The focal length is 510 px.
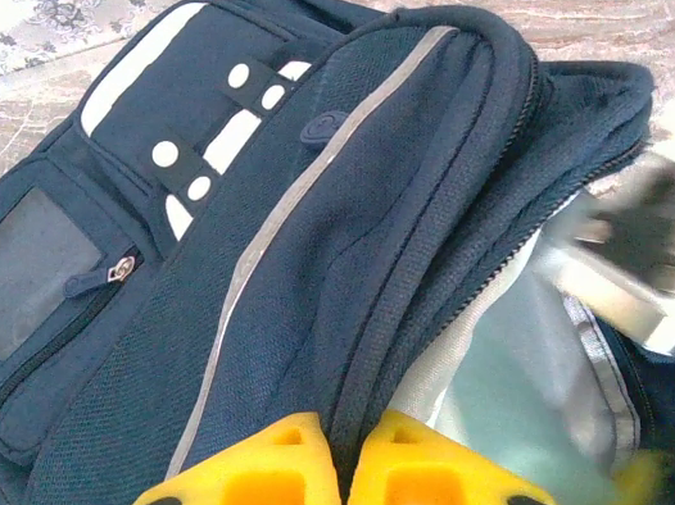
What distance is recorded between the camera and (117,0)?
0.42 metres

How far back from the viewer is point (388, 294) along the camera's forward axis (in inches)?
3.16

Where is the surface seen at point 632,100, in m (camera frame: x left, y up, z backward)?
(-0.049, 0.026, -0.084)

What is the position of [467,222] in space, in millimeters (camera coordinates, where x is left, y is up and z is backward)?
(-22, 5, -86)

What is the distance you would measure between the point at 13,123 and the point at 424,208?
44.8cm

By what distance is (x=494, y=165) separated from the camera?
0.286 feet

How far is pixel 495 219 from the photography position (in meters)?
0.08

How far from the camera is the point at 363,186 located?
11.5 cm

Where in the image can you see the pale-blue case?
[520, 383]

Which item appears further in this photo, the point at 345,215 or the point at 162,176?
the point at 162,176

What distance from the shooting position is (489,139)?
3.31 inches

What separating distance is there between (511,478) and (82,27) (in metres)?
0.50

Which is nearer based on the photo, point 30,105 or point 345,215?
point 345,215

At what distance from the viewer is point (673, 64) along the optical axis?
38.5cm

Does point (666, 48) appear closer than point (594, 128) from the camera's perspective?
No

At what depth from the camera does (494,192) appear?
3.38 inches

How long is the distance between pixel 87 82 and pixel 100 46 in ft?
0.14

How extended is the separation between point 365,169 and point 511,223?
41 mm
